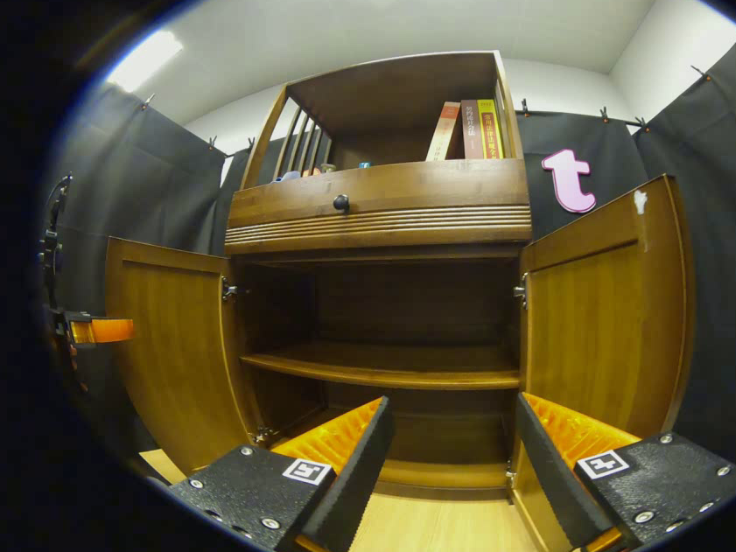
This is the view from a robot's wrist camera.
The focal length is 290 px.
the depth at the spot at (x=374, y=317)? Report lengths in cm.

That's 83.1 cm.

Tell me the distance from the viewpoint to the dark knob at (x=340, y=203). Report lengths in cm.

The dark knob at (x=340, y=203) sits about 44.8 cm away.

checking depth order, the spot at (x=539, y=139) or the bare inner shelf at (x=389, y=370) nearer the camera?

The bare inner shelf at (x=389, y=370) is closest.

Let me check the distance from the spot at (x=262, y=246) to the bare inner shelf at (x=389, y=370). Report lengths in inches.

Estimated: 14.2 in.

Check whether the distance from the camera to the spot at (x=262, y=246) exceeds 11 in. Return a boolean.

true

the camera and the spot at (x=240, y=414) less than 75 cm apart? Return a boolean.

true

